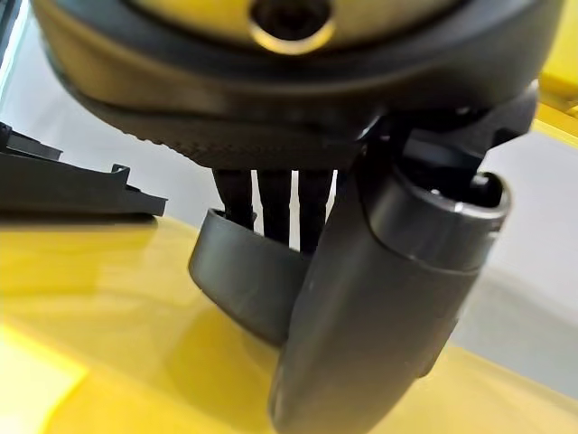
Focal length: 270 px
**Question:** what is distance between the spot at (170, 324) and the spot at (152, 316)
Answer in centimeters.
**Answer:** 0.9 centimeters.

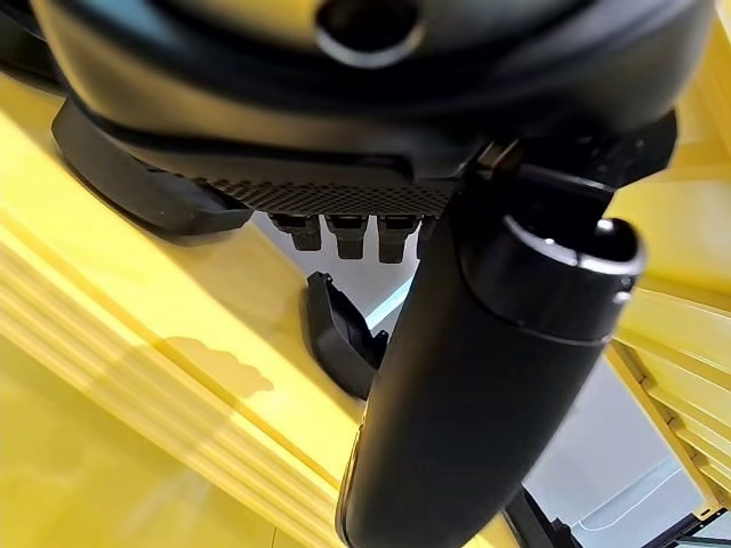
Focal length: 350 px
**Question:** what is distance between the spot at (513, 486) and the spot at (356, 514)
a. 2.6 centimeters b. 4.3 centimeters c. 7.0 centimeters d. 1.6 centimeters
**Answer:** b

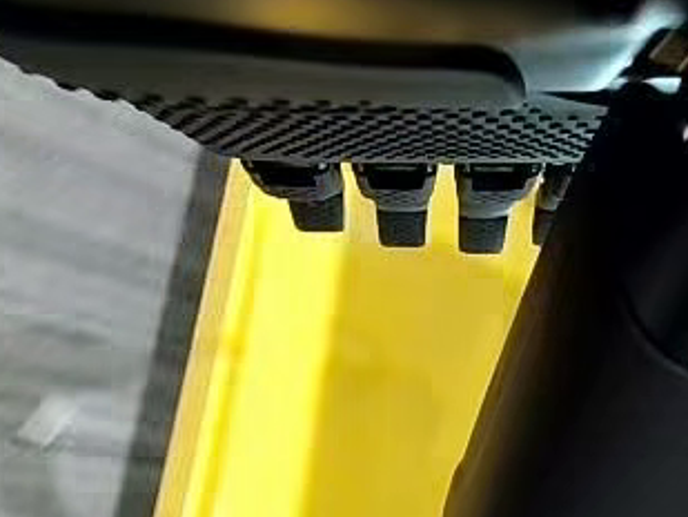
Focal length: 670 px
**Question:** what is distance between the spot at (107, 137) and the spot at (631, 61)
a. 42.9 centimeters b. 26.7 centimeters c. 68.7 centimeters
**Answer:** c

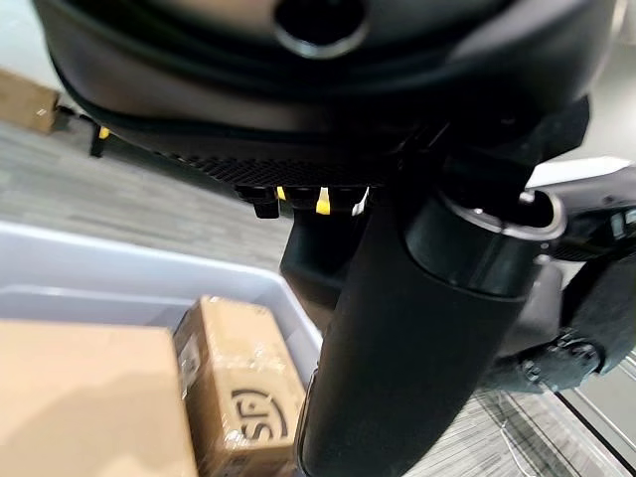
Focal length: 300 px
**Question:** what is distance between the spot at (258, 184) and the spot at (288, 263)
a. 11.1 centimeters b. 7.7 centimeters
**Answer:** b

